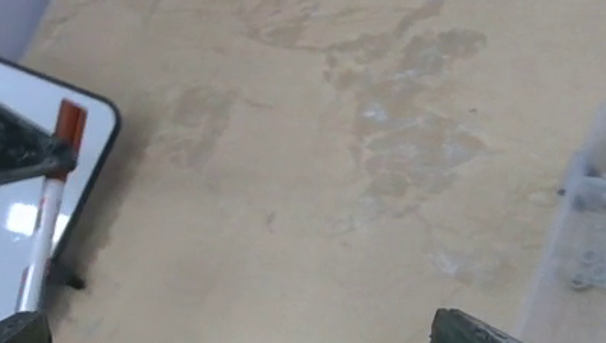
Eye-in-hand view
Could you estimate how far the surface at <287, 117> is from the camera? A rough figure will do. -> It's roughly 53 cm from the lens.
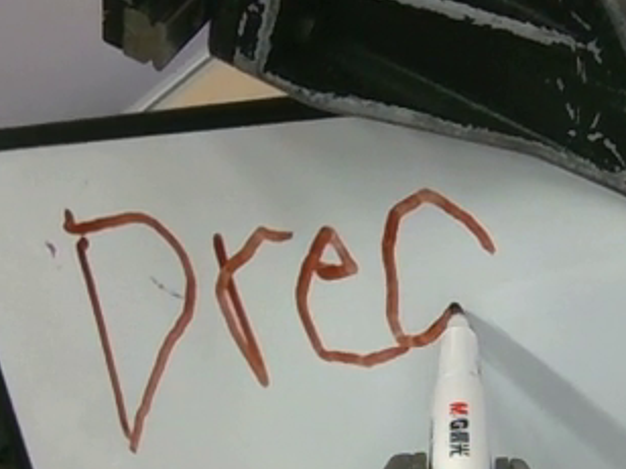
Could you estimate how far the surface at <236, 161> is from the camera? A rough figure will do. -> It's roughly 19 cm from the lens.
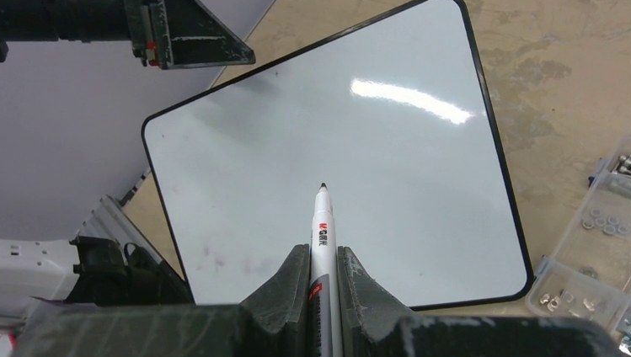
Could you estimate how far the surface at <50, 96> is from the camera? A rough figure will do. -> It's roughly 65 cm from the lens.
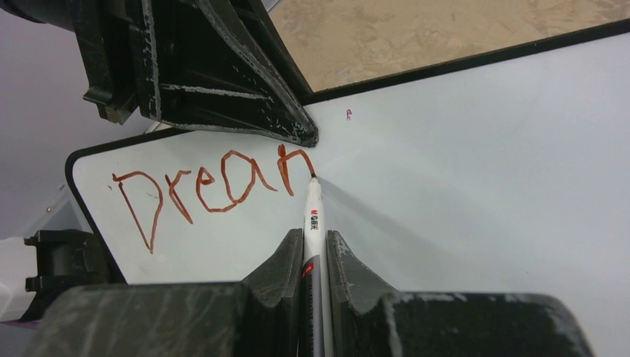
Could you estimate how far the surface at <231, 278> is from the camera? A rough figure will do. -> It's roughly 22 cm from the lens.
